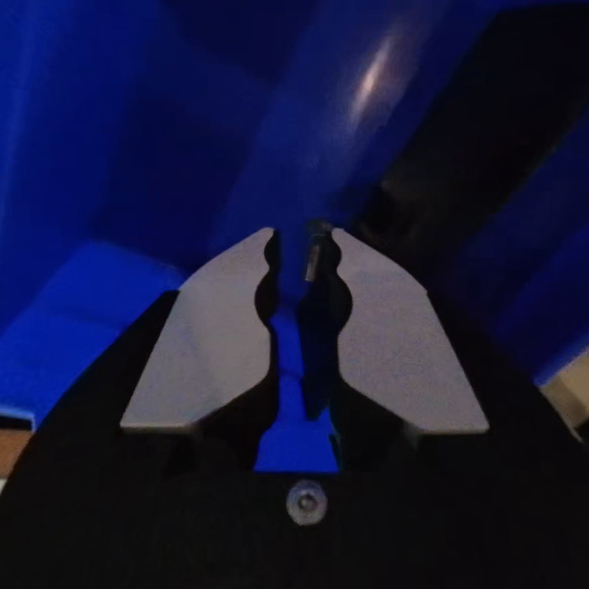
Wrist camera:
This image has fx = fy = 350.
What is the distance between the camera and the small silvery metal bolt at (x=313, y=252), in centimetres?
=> That's 18.9 centimetres.
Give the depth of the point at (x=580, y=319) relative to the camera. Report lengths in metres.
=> Somewhere near 0.205 metres.
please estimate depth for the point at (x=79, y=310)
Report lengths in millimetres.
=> I'd say 162 millimetres.
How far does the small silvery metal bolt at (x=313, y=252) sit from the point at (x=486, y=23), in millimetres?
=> Around 131 millimetres.
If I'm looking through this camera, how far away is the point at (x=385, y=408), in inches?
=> Maybe 2.7 inches.
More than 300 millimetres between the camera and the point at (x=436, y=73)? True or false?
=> false
